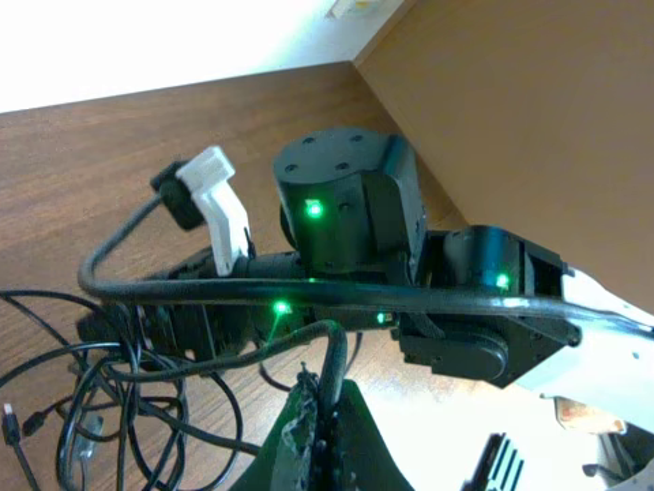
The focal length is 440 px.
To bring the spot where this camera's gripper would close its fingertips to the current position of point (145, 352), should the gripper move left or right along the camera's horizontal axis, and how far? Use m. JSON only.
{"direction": "left", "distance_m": 0.114}

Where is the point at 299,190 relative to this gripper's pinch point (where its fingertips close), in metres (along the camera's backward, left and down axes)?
(-0.113, 0.014, -0.060)

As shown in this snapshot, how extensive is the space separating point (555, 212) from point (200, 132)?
0.688m

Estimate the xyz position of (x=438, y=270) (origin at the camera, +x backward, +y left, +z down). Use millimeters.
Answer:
(-251, -63, 14)

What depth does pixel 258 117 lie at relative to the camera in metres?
0.739

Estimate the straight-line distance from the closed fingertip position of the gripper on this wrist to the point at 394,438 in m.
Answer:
0.566

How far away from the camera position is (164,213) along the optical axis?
0.554 m

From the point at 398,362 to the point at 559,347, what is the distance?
1.527 ft

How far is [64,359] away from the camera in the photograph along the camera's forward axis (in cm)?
41.9

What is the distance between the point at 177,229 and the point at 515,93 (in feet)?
2.233

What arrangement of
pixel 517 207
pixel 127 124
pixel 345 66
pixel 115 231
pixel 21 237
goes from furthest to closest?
pixel 345 66, pixel 517 207, pixel 127 124, pixel 115 231, pixel 21 237

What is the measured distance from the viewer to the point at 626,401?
0.806 feet

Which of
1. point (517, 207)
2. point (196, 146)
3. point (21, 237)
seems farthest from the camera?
point (517, 207)

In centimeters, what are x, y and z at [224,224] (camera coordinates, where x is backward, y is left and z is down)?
(-27.7, 6.4, -1.3)

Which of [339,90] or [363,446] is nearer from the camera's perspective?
[363,446]

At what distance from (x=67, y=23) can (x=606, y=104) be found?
820 millimetres

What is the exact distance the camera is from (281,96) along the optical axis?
0.805m

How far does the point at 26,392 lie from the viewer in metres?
0.391

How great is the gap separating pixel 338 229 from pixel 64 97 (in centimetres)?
48.2

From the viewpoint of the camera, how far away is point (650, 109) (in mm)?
728

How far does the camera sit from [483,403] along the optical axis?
0.748 meters

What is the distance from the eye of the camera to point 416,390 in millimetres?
668

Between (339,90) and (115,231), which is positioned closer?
(115,231)

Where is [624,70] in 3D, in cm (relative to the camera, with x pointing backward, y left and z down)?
(-73.2, -50.3, -29.6)

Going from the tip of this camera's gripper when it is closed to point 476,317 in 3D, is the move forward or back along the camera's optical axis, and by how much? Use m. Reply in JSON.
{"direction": "forward", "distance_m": 0.130}

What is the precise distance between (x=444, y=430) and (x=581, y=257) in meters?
0.467

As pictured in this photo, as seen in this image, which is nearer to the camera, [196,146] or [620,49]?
[196,146]
